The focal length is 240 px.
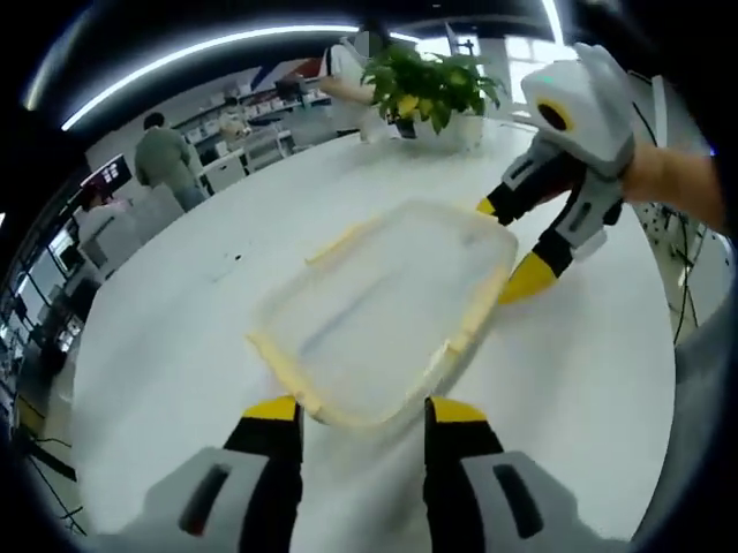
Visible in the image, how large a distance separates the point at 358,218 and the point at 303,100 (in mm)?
4504

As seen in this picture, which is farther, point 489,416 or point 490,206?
point 490,206

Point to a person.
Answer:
(167, 161)

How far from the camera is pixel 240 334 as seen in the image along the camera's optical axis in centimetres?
22.2

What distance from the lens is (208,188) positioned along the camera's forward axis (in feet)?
6.97

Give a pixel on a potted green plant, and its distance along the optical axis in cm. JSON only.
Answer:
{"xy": [432, 85], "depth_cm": 40.5}

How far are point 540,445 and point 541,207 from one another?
350 mm

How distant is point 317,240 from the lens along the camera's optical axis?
0.32 meters

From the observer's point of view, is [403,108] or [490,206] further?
[403,108]

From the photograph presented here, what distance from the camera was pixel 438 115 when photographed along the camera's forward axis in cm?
45.0

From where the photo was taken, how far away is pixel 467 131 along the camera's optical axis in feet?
1.58

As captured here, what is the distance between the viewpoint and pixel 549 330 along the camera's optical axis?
0.16 metres

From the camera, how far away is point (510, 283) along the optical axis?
15.5 centimetres

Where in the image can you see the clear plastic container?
(386, 311)

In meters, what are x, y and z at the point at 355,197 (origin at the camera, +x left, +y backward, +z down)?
(0.016, -0.405, -0.153)

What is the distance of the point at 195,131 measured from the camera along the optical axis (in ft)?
10.81

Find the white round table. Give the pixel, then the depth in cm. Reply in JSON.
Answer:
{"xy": [160, 346], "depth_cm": 22.6}

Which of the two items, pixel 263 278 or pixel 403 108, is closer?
pixel 263 278

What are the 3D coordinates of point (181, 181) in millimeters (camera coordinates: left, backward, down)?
(1712, -1635, -973)

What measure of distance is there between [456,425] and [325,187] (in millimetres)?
491

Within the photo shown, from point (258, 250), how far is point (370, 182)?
253 mm
